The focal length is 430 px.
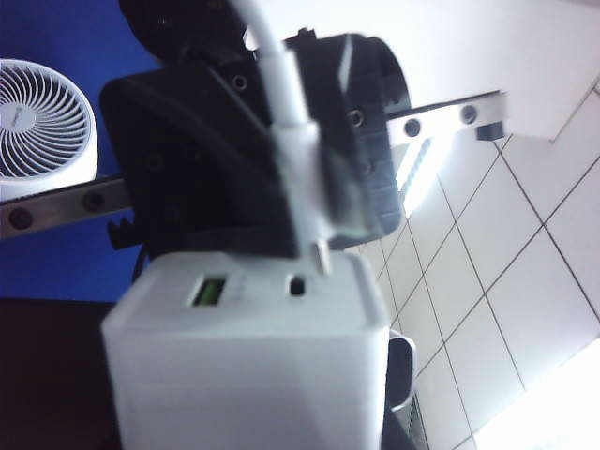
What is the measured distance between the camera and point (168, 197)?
12.4 centimetres

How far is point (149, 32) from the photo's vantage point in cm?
18.7
